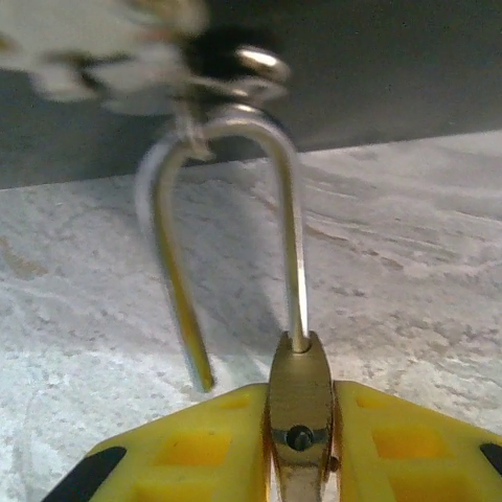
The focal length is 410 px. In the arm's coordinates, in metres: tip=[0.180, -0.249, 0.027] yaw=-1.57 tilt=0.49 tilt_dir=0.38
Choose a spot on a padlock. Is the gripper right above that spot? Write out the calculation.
Padlock: pixel (299, 382)
Spot straight below the gripper: (294, 403)
Gap right in the image ≈ 0.003 m
Gap up in the image ≈ 0.008 m
Image right, in the arm's axes = (cos(yaw), sin(yaw)) = (cos(-1.57), sin(-1.57)) = (0.001, -1.000)
Image up, in the arm's axes = (-sin(yaw), cos(yaw)) = (1.000, 0.001)
Move = gap right · image right + gap up · image up = 0.003 · (0.001, -1.000) + 0.008 · (1.000, 0.001) = (0.008, -0.003) m
New position = tip + move = (0.180, -0.249) + (0.008, -0.003) = (0.188, -0.252) m
Length of the move = √(0.008² + (-0.003)²) = 0.009 m
Lined up (within 0.02 m)? 0.009 < 0.02, so yes
